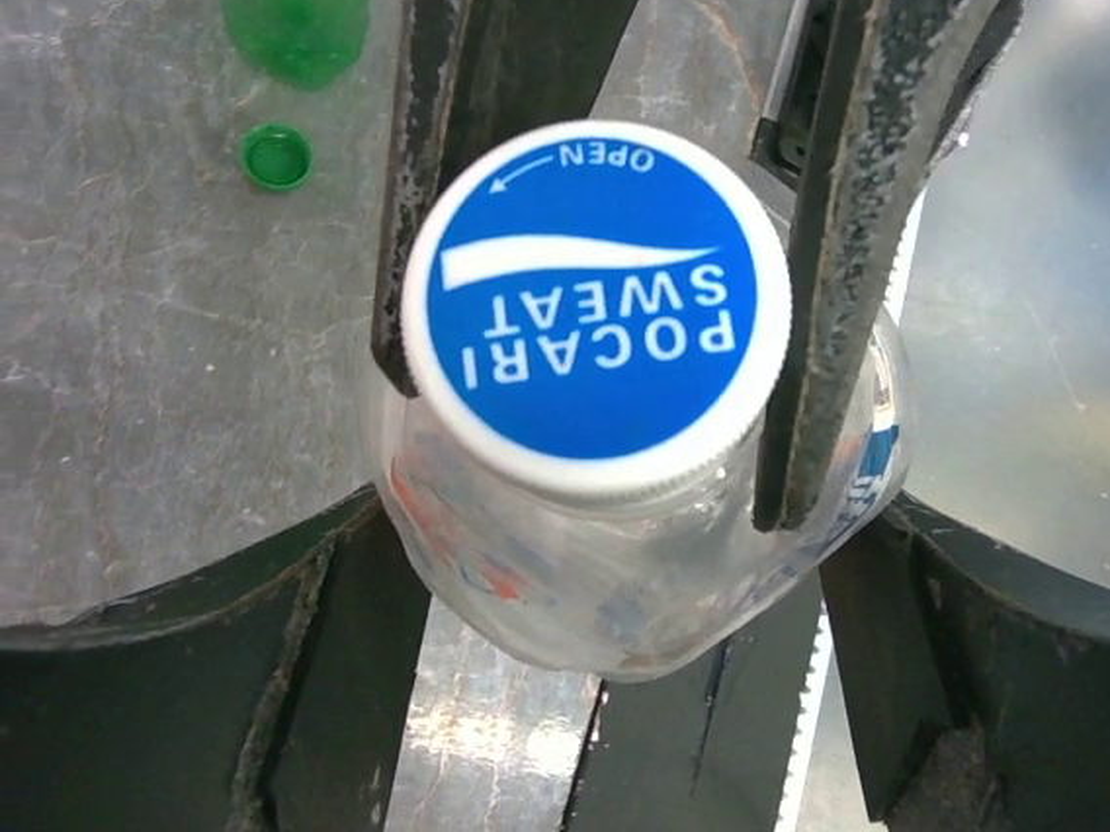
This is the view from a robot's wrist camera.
If you stood in front of the camera, facing it, which way, left or right, would you turn your head to look straight at the green cap @ (x=276, y=157)?
=> right
If the gripper ignored the item closer to the image's bottom edge, which of the blue-and-white cap @ (x=597, y=309) or the green cap @ (x=276, y=157) would it pick?
=> the green cap
If a flashlight at the blue-and-white cap @ (x=597, y=309) were aimed straight at the green cap @ (x=276, y=157), which way across the photo would its beam point, right or left?
=> left
A rope from the camera is just long enough to reach the blue-and-white cap @ (x=597, y=309). Would it reach the green cap @ (x=276, y=157) too?
=> no
Ranking the objects by how close they appear to the image's bottom edge, closest first, does the green cap @ (x=276, y=157) rank above the blue-and-white cap @ (x=597, y=309)?
=> no
